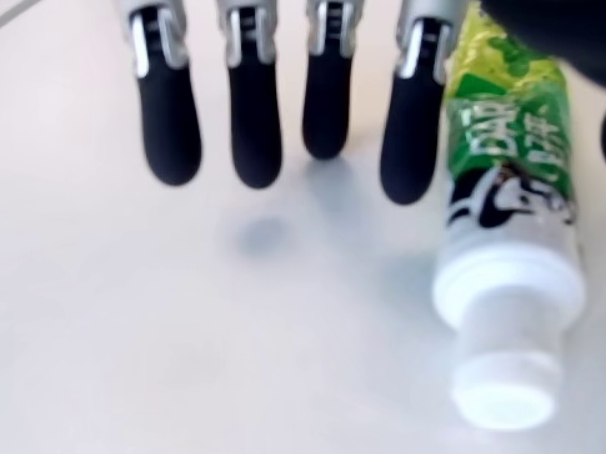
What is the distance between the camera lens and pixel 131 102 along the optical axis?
0.199 m

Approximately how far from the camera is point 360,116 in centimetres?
17.2

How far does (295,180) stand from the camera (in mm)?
157

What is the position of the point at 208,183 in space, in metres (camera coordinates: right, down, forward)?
(-0.030, -0.013, 0.161)

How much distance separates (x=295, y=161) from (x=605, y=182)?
3.84 inches

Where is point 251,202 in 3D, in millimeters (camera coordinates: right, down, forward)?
(-15, -7, 153)

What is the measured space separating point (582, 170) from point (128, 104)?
170 millimetres

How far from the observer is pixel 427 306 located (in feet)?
0.411

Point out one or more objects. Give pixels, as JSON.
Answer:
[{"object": "white cap", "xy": [505, 322]}]

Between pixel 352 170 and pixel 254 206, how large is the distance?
0.031 meters

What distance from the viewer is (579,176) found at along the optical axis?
0.141 m

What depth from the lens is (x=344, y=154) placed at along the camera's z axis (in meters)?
0.161

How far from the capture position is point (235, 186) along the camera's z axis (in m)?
0.159

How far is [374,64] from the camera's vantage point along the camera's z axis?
19.2 cm
